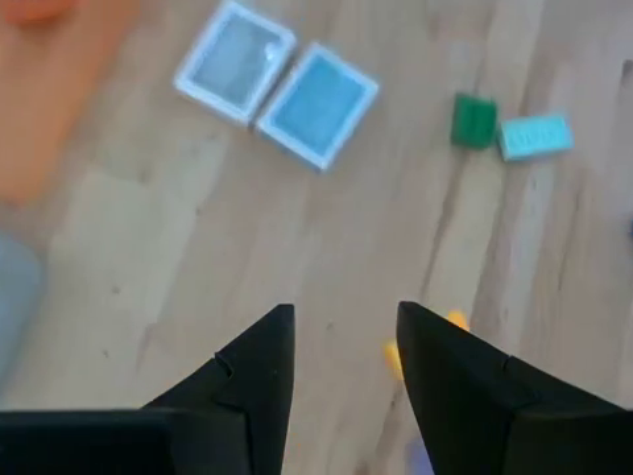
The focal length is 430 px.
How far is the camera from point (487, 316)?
353 millimetres

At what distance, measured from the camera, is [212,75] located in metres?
0.33

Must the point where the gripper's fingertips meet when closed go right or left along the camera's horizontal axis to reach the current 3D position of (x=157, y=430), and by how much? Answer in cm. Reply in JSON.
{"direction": "left", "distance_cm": 2.0}

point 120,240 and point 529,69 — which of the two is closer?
point 120,240

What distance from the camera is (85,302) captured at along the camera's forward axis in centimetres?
30.3

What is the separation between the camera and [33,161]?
0.31m

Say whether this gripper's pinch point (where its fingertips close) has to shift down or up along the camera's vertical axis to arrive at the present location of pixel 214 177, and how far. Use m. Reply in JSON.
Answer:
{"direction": "up", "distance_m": 0.068}

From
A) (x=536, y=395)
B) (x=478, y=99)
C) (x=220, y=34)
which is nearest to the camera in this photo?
(x=536, y=395)

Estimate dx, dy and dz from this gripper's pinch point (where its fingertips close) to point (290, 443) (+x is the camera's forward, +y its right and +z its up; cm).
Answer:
(19.9, -2.6, -13.1)

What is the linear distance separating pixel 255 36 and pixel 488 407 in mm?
349

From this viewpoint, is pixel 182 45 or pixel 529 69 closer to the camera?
pixel 182 45

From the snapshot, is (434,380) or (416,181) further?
(416,181)

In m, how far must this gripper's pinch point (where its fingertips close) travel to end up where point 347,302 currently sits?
0.23

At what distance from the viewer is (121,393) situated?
29.6cm

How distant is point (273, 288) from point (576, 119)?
32.4 centimetres

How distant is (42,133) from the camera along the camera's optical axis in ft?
1.04

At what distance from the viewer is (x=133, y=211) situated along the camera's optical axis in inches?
12.62

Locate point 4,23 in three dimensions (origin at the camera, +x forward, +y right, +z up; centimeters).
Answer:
(32.9, -24.7, 17.0)

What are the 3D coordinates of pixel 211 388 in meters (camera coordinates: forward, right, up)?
(0.063, -0.016, -0.023)

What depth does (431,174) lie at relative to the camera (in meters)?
0.37

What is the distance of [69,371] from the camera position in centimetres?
29.2

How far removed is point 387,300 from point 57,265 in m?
0.25

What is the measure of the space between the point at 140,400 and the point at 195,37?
291 mm

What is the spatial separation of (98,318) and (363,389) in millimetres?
203

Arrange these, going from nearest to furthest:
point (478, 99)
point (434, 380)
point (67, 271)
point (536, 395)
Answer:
point (536, 395)
point (434, 380)
point (67, 271)
point (478, 99)

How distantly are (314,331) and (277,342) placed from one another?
25.2 cm

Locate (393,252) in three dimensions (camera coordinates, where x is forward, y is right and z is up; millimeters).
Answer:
(350, 62, -12)
